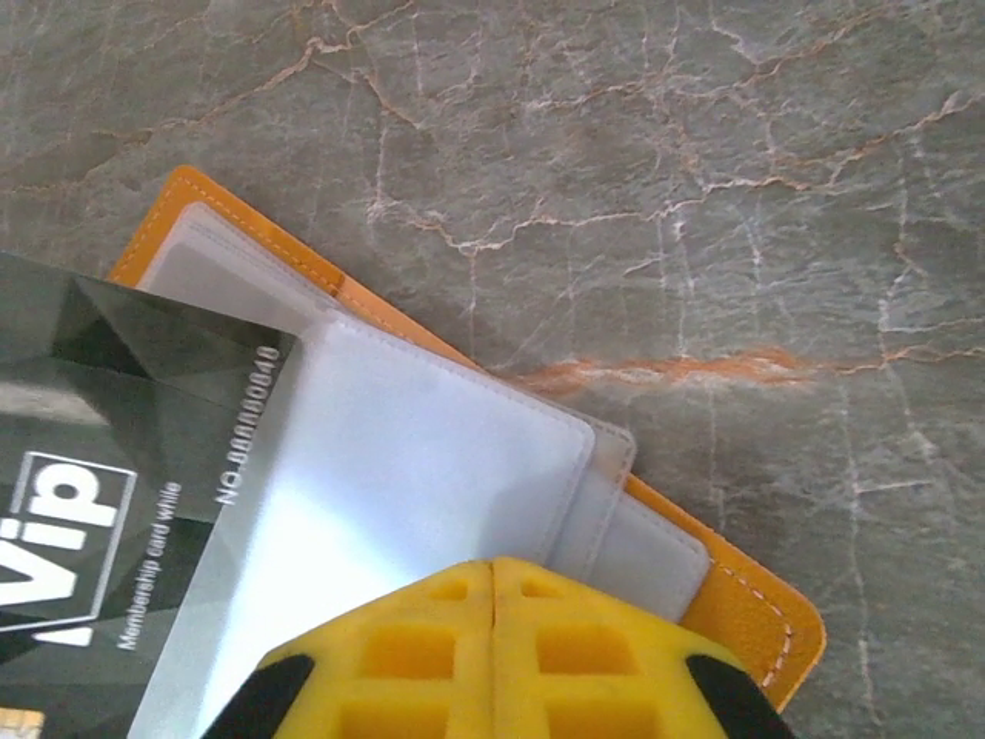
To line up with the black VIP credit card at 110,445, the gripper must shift left.
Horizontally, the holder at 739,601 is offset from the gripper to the right.
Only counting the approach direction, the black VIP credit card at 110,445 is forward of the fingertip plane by 7 millimetres.
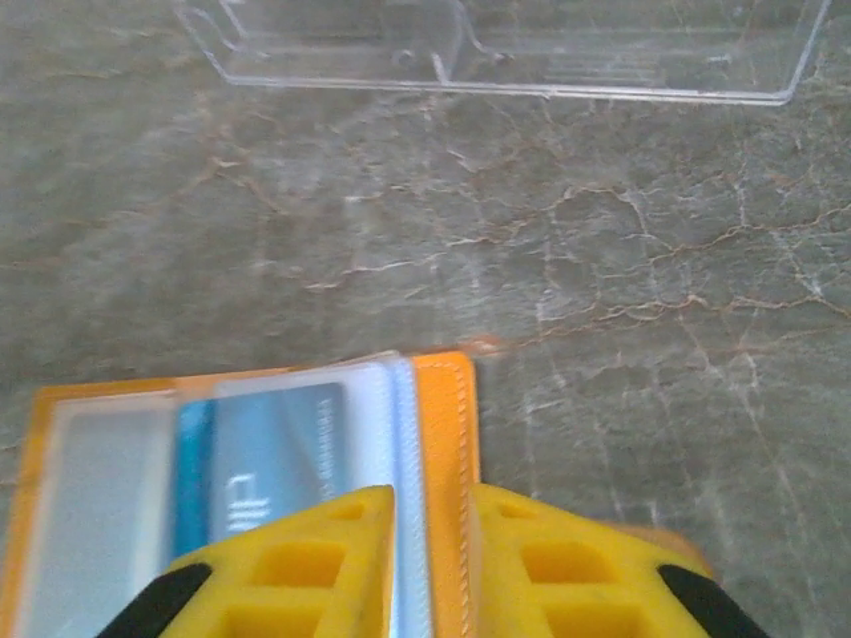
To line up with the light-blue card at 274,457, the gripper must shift left.
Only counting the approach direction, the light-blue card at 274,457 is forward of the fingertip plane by 39 millimetres.
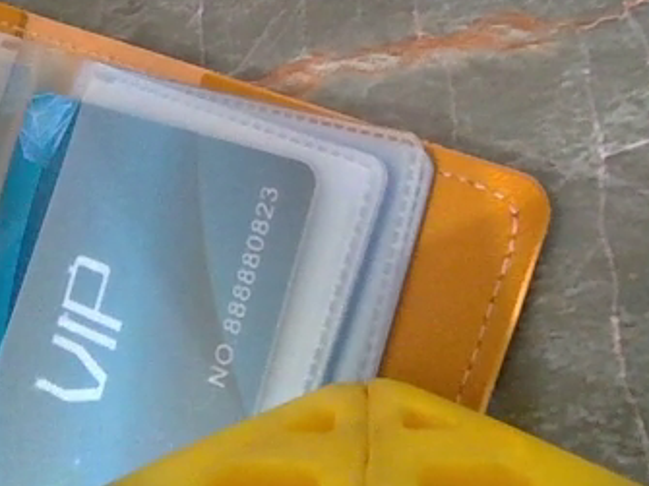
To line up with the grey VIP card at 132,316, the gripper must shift left.
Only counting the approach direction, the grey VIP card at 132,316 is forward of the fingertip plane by 16 millimetres.
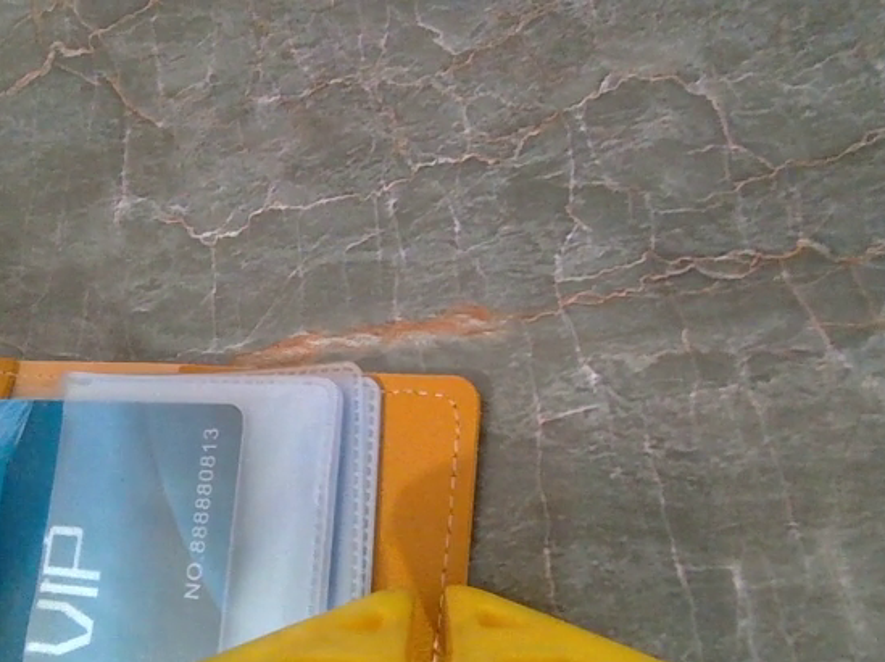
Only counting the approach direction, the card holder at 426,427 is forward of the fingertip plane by 20 millimetres.
